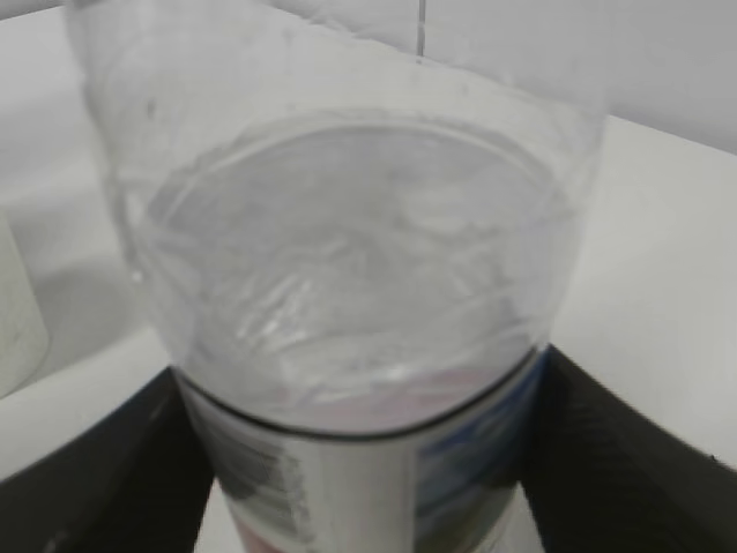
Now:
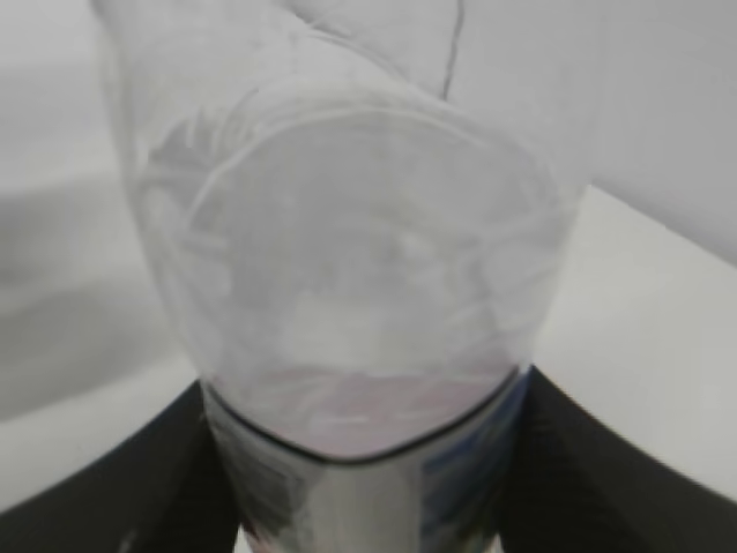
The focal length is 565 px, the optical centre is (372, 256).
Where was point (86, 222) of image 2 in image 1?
[94, 215]
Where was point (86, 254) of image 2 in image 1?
[101, 243]
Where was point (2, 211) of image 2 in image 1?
[15, 220]
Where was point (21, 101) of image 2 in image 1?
[9, 120]
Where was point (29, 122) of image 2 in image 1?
[21, 138]
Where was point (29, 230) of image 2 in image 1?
[43, 232]
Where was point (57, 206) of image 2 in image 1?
[64, 206]
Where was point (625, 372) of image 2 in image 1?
[634, 252]
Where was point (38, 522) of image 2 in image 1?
on the gripper
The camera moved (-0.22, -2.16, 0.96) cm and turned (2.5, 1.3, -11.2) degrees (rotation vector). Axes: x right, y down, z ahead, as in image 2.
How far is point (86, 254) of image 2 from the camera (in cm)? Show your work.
Same point in image 1: (101, 243)
Lens distortion: small
Without the rotation = (101, 243) rotated by (-2.5, -1.3, 11.2) degrees = (91, 213)
Shift in y = 213 - 254 = -41 px
Pixels from centre = 213 - 256 = -43 px
Depth = (focal length · move down - pixels from centre · move ahead) / shift = (565 · (-2.16) - (-43) · 0.96) / (-41) = (-1220.4 - (-41.28)) / (-41) = -1179.12 / (-41) = 28.8 cm
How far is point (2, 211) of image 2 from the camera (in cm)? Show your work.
Same point in image 1: (15, 220)
Lens distortion: small
Without the rotation = (15, 220) rotated by (-2.5, -1.3, 11.2) degrees = (10, 174)
Shift in y = 174 - 211 = -37 px
Pixels from centre = 174 - 256 = -82 px
Depth = (focal length · move down - pixels from centre · move ahead) / shift = (565 · (-2.16) - (-82) · 0.96) / (-37) = (-1220.4 - (-78.72)) / (-37) = -1141.68 / (-37) = 30.9 cm
